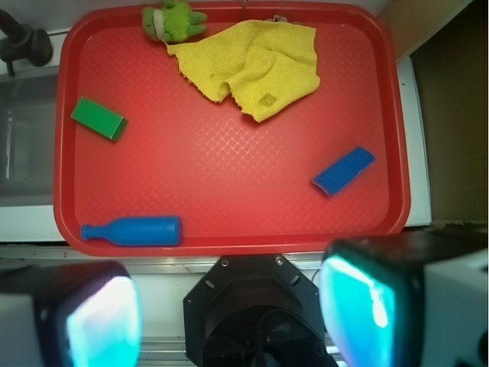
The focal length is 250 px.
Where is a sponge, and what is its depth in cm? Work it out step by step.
Pixel: (344, 170)
Edge pixels: (337, 161), (352, 180)
Apparent size = sqrt((352 - 337)^2 + (180 - 161)^2) = 24 px
Physical size: about 2.9 cm
Distance from the camera = focal length * physical size / apparent size = 250 * 2.9 / 24 = 30.2 cm
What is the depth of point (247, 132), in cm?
31.1
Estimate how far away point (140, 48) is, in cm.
31.6
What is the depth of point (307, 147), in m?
0.313
